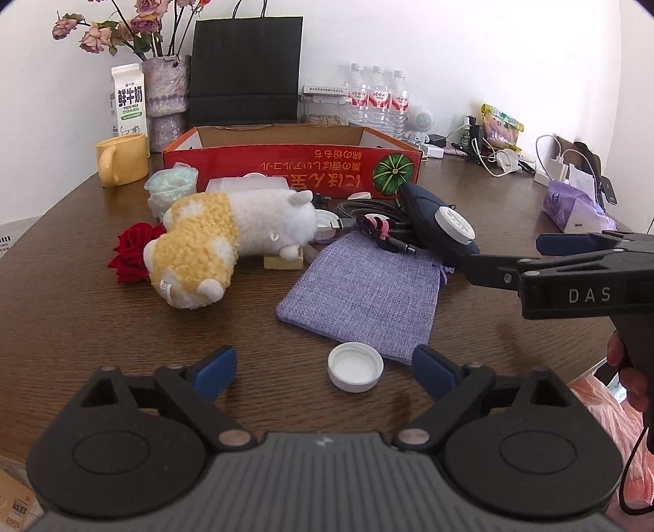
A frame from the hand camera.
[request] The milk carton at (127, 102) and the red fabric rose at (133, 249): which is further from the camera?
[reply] the milk carton
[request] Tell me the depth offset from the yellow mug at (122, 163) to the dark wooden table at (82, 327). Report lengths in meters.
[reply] roughly -0.230 m
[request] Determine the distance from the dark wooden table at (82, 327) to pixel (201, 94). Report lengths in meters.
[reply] roughly 0.612 m
